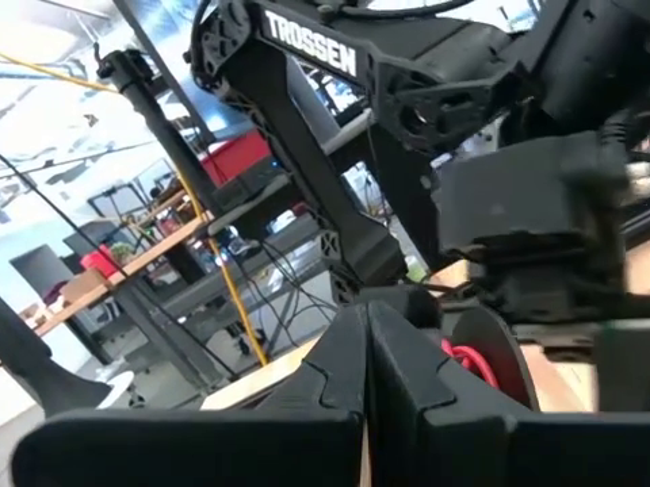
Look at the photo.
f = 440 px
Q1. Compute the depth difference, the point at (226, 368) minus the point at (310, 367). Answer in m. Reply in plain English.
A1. Around 2.72 m deeper.

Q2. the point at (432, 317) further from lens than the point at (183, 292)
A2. no

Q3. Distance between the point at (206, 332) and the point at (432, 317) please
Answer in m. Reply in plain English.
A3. roughly 2.69 m

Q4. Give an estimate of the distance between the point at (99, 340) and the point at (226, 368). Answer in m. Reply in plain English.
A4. Best guess: 1.36 m.

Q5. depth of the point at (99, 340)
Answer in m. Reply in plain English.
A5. The depth is 3.48 m.

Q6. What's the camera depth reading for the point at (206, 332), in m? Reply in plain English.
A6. That's 2.72 m.

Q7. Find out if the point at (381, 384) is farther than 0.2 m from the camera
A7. no

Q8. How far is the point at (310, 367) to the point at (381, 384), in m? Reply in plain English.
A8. About 0.02 m, straight-line.

